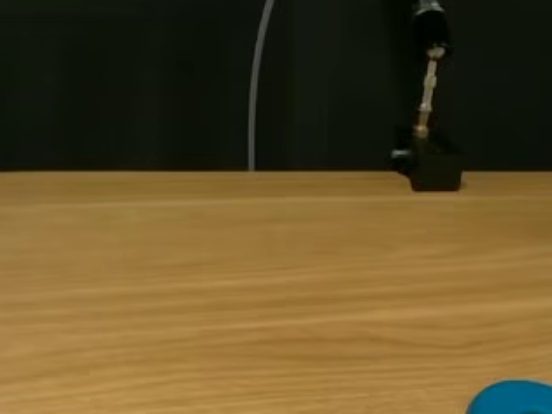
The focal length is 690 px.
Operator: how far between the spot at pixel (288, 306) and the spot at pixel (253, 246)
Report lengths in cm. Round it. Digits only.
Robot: 8
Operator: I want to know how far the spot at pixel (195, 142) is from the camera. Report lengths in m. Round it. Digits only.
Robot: 0.67
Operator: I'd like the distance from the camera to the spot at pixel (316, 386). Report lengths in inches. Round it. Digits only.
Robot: 14
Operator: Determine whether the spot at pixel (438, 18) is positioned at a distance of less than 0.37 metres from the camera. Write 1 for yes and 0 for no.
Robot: 0
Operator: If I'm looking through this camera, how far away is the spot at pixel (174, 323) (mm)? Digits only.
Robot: 401
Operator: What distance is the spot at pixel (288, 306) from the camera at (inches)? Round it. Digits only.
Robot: 17
